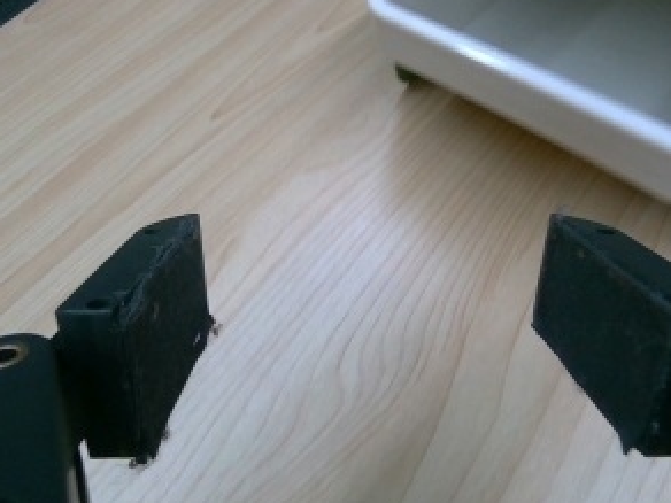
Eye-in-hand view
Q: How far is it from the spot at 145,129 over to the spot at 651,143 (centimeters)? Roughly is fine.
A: 22 centimeters
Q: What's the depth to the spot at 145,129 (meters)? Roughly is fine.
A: 0.25 meters
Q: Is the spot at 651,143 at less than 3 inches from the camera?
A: Nope
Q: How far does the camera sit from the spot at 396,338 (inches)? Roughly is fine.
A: 7 inches
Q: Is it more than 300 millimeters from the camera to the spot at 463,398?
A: Nope
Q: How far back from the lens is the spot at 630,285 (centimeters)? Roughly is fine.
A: 8 centimeters
